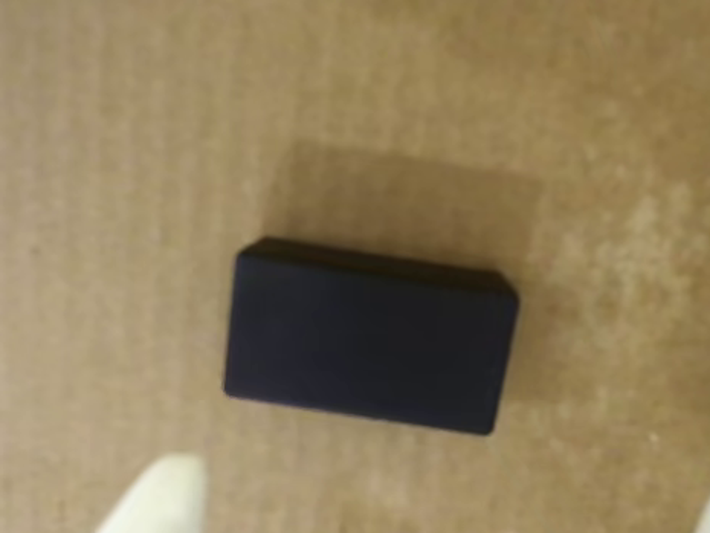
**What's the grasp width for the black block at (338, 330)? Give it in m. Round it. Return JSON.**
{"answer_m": 0.02}

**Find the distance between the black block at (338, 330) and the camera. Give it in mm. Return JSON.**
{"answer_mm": 167}

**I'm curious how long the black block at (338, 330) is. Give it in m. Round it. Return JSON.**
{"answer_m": 0.04}

